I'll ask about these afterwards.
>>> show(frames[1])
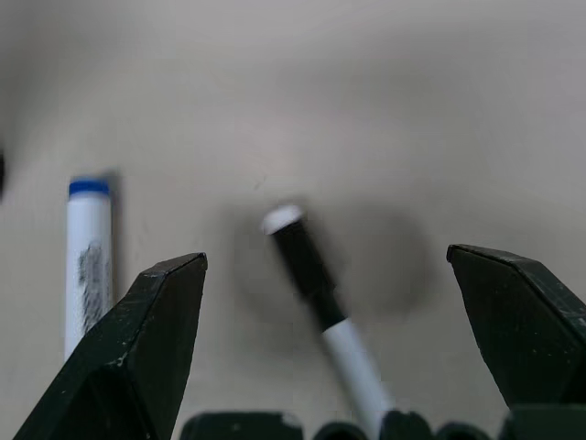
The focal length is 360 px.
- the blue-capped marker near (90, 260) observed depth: 11.7 cm.
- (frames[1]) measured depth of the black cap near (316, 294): 11.0 cm.
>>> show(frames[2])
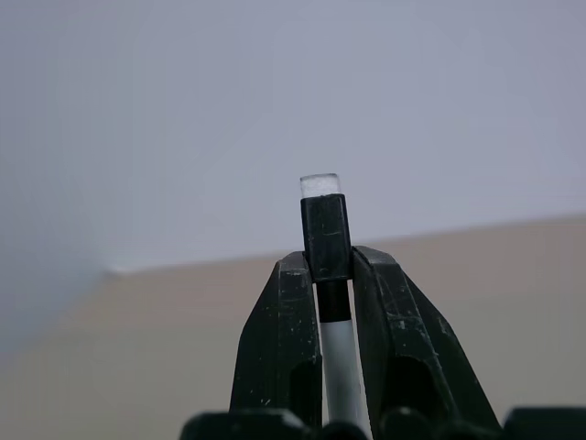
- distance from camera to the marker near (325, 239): 10.0 cm.
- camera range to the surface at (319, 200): 10.2 cm.
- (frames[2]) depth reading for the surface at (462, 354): 6.3 cm.
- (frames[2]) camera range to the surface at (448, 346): 6.3 cm.
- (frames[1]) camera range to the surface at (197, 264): 9.6 cm.
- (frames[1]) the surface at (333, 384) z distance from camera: 10.6 cm.
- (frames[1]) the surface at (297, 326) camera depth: 11.1 cm.
